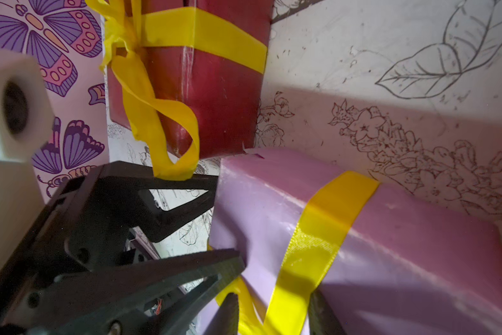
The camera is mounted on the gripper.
Operator: Say the lilac paper-wrapped box at (417, 288) is blown leftward. Does it drift toward the middle or the edge of the image?
Robot: the middle
Operator: Which direction, left or right, do you sweep the yellow ribbon at (186, 26) to get it closer to the gripper, as the camera sees it?
Robot: right
